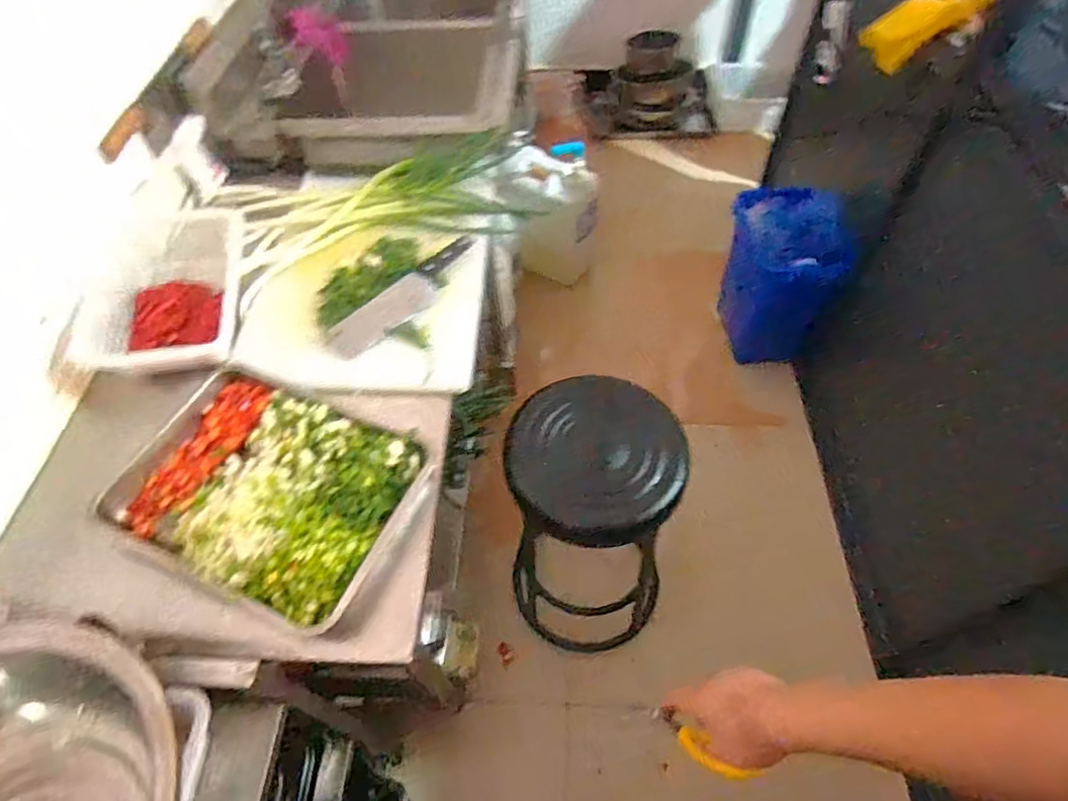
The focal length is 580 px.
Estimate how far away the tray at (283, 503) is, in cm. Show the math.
Edge pixels: (169, 422), (377, 565)
Real size ≈ 33.8 cm
Size in the image = √((377 - 169)² + (565 - 422)²) = 252 px
Depth = focal length · real size / size in the image = 580 · 33.8 / 252 = 77.8 cm
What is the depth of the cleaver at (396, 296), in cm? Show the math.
Edge pixels: (327, 344), (473, 242)
Real size ≈ 30.4 cm
Size in the image = √((473 - 327)² + (344 - 242)²) = 178 px
Depth = focal length · real size / size in the image = 580 · 30.4 / 178 = 99.1 cm
